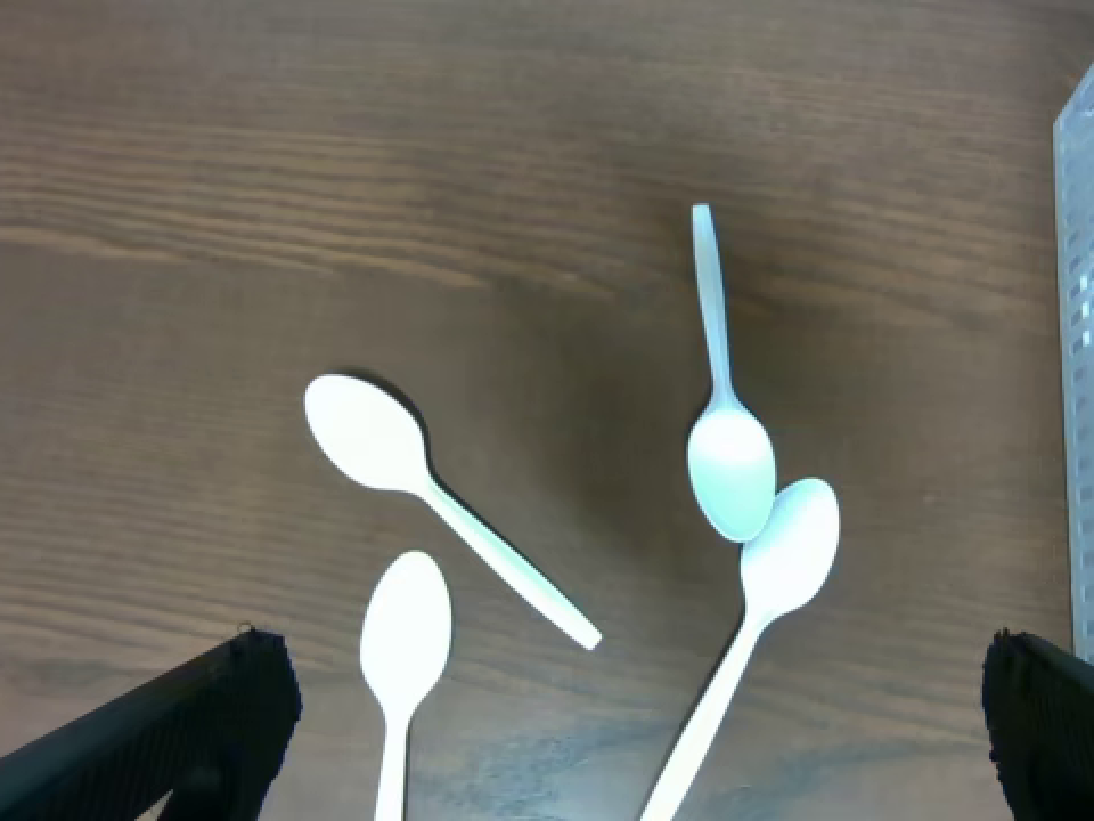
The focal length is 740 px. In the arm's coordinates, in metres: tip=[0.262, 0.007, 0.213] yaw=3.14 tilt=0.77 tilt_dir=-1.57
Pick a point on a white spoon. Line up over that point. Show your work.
White spoon: pixel (728, 448)
Going straight down, the gripper lands at: (632, 660)
Gap right in the picture ≈ 0.041 m
Gap up in the picture ≈ 0.087 m
Picture right, in the arm's axes = (cos(yaw), sin(yaw)) = (cos(3.14), sin(3.14)) = (-1.000, 0.002)
Picture up, in the arm's axes = (-sin(yaw), cos(yaw)) = (-0.002, -1.000)
Move = gap right × picture right + gap up × picture up = 0.041 × (-1.000, 0.002) + 0.087 × (-0.002, -1.000) = (-0.041, -0.087) m
Target = tip + move = (0.262, 0.007) + (-0.041, -0.087) = (0.221, -0.080) m
Length of the move = √((-0.041)² + (-0.087)²) = 0.096 m
Lined up before the move (within 0.02 m)? 0.096 ≥ 0.02, so no
